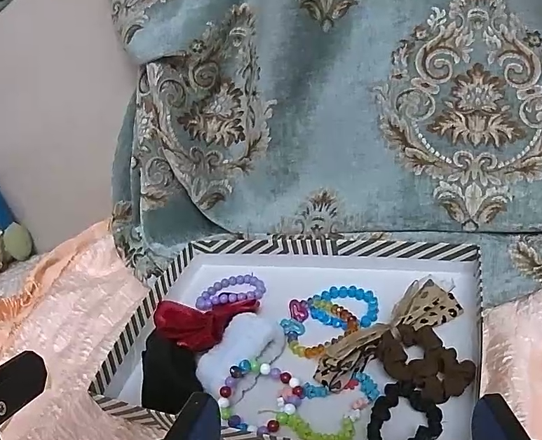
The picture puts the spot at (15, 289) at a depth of 24in.
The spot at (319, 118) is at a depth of 19in.
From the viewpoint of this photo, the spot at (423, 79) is 16in away.
